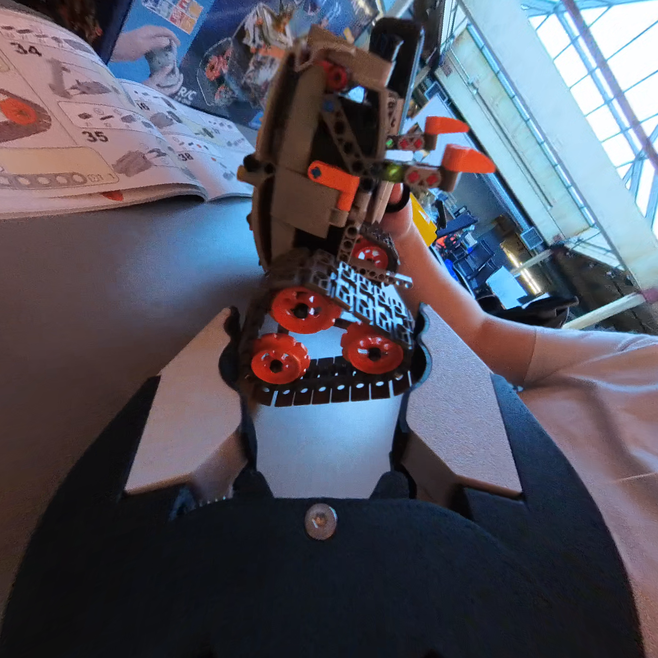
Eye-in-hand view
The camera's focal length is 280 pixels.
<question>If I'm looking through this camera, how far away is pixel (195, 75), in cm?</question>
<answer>28.4</answer>
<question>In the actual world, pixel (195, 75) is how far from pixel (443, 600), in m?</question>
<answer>0.416</answer>
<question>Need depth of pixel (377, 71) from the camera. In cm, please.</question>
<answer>10.5</answer>
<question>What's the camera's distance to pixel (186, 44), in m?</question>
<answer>0.251</answer>
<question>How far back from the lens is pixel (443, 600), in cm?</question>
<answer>4.1</answer>
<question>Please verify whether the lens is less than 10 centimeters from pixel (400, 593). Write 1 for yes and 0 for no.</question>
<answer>1</answer>
